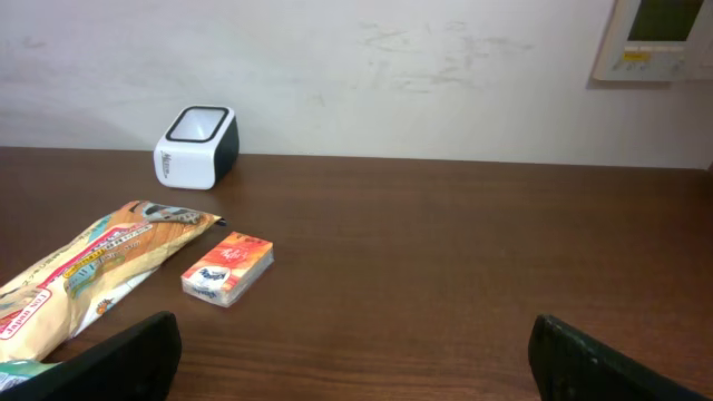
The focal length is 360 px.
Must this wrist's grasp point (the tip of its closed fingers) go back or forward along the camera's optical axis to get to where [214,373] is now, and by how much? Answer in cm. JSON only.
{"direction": "forward", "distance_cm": 17.4}

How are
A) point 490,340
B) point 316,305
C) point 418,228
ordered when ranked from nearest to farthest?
1. point 490,340
2. point 316,305
3. point 418,228

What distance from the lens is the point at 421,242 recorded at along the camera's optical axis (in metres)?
0.42

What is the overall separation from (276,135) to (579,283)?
0.49 metres

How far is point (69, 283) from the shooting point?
0.29 m

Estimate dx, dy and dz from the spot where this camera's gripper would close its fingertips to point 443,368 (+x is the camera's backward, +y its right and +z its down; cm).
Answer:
(-18.2, 7.0, 9.5)

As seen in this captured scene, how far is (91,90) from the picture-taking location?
0.60m

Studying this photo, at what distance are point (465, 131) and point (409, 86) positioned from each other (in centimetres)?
12.4

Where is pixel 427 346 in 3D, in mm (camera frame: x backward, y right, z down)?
(-293, 60, 120)

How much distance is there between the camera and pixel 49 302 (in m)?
0.27

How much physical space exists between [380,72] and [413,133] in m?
0.12

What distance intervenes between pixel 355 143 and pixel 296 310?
1.203 feet

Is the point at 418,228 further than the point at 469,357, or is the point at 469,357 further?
the point at 418,228

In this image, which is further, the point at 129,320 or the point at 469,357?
the point at 129,320

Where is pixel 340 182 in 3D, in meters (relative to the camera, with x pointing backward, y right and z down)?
(-0.550, -0.020, -0.026)

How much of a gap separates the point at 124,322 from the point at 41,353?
0.06m

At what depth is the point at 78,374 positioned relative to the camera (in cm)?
6.2

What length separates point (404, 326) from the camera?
310 mm

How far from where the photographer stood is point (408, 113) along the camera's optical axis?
1.967 ft

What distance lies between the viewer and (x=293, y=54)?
563mm

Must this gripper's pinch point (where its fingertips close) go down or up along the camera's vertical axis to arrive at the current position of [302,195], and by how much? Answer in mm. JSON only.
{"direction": "up", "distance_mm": 40}

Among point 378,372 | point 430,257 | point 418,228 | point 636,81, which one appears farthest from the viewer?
point 636,81

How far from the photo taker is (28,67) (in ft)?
1.94

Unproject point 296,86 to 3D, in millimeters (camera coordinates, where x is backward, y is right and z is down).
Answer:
(-587, -92, -183)

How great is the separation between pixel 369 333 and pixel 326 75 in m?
0.42

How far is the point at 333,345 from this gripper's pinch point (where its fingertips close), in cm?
21.6

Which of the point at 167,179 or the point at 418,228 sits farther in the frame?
the point at 167,179
